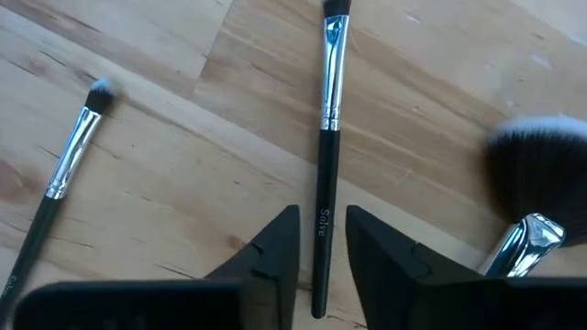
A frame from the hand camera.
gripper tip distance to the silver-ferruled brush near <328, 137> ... 3 centimetres
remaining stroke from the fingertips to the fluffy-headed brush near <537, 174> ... 1 centimetre
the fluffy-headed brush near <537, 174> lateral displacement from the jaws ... 8 centimetres right
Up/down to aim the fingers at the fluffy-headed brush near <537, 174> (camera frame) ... up
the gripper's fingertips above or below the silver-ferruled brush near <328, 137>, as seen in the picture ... below
